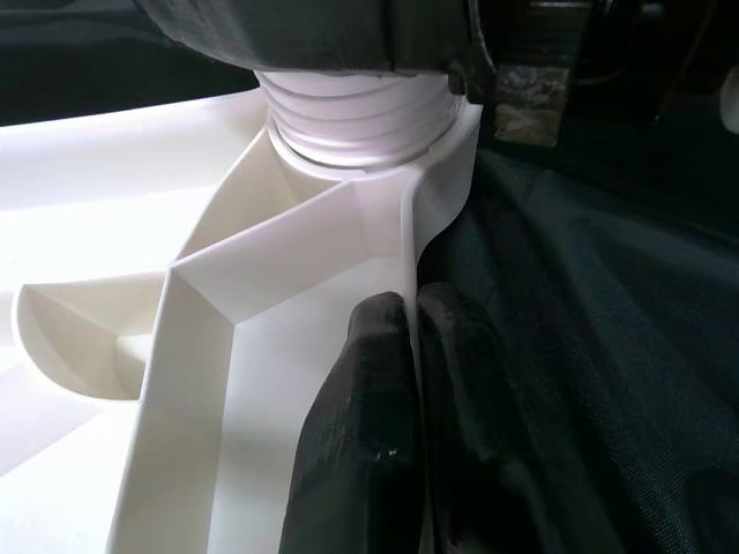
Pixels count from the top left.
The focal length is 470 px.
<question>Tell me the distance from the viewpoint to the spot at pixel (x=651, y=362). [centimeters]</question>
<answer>Around 12.5 cm.</answer>
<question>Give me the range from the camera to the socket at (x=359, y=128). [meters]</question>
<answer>The socket at (x=359, y=128) sits about 0.112 m away.</answer>
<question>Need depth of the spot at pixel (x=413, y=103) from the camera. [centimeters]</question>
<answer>That's 10.8 cm.</answer>
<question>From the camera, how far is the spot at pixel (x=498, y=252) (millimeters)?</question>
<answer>I'd estimate 144 mm.</answer>
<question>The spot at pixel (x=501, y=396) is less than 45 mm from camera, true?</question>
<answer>No</answer>
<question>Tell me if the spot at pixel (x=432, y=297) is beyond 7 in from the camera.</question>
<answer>No</answer>
